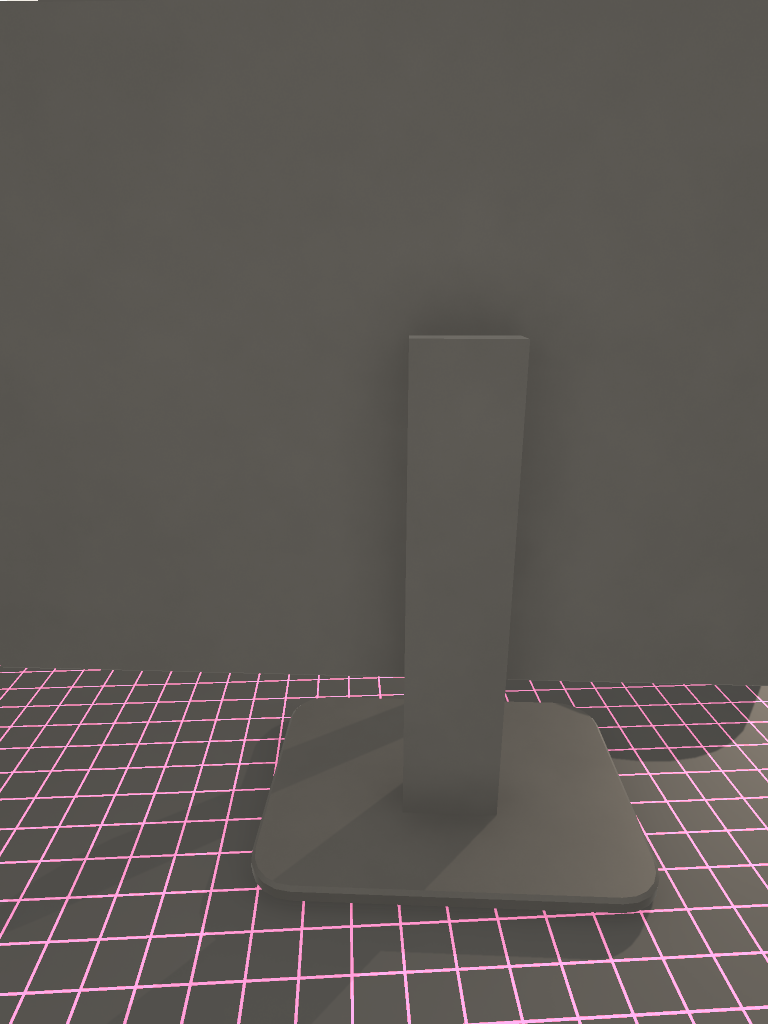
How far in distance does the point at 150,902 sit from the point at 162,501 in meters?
0.209

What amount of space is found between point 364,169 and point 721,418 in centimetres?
21.3

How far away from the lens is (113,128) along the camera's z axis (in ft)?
0.985

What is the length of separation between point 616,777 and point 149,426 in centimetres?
35.1

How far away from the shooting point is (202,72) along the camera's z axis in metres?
0.292

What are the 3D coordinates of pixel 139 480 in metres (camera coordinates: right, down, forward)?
(-0.132, -0.017, 0.354)

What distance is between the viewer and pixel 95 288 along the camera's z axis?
32.3 centimetres

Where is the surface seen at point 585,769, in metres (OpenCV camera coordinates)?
(0.129, 0.165, 0.419)

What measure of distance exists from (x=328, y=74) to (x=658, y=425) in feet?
0.744

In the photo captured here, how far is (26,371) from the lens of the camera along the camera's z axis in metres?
0.338

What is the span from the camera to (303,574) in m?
0.367

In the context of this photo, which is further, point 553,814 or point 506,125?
point 553,814

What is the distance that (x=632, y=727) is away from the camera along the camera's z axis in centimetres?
47.6

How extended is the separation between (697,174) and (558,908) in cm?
36.0

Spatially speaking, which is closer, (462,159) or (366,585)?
(462,159)

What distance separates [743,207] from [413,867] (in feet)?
1.195

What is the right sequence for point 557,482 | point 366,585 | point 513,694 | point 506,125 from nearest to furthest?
point 506,125
point 557,482
point 366,585
point 513,694

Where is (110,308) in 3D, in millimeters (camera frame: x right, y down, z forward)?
(-136, -101, 326)

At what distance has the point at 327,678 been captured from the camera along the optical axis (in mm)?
536

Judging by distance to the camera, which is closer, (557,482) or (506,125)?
(506,125)

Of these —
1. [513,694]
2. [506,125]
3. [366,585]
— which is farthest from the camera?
[513,694]

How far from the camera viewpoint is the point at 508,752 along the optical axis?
0.435 m

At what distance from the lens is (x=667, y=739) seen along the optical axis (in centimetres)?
46.3
